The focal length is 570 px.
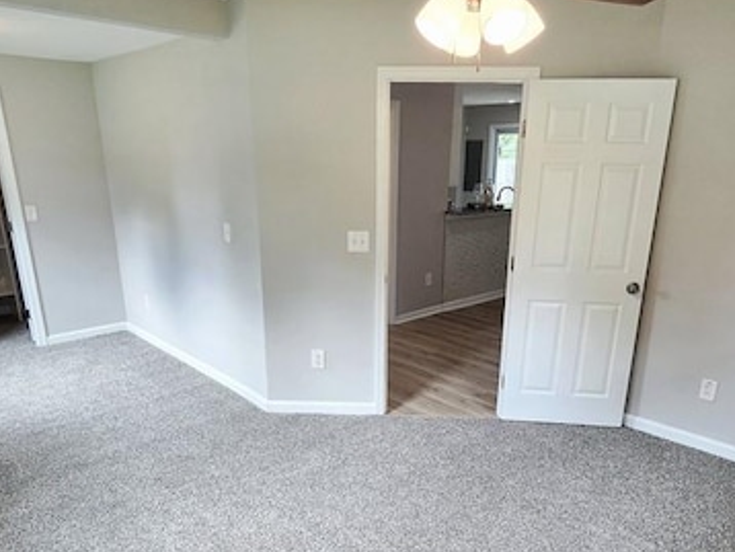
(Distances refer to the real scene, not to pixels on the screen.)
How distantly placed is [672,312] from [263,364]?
2.42 m

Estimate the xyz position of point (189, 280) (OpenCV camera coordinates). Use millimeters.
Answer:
(-1301, 57, 4266)

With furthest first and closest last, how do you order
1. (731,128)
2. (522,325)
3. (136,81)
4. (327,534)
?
(136,81) > (522,325) > (731,128) > (327,534)

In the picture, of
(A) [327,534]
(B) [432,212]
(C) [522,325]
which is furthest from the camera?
(B) [432,212]

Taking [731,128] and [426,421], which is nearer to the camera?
[731,128]

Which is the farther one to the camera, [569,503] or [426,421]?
[426,421]

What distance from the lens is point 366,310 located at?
3.47 meters

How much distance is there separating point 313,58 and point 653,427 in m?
2.82

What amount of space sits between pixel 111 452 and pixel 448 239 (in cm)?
378

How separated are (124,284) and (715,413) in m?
4.69

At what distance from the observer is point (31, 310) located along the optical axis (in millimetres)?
4832

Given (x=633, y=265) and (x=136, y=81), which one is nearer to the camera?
(x=633, y=265)

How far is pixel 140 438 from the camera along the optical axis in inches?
129

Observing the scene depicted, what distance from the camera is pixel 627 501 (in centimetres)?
259

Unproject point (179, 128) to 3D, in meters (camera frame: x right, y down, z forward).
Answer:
(-1.24, -0.95, 3.98)

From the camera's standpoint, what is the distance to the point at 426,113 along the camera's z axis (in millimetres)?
5398

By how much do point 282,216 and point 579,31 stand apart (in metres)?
1.83

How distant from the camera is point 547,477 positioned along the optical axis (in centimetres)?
281

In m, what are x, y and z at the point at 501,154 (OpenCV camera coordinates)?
(2.02, -1.75, 8.83)

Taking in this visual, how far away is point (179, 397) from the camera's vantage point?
385 cm

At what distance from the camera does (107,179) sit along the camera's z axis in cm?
504

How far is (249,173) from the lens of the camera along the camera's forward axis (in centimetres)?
338

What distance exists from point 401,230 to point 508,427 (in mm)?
2507
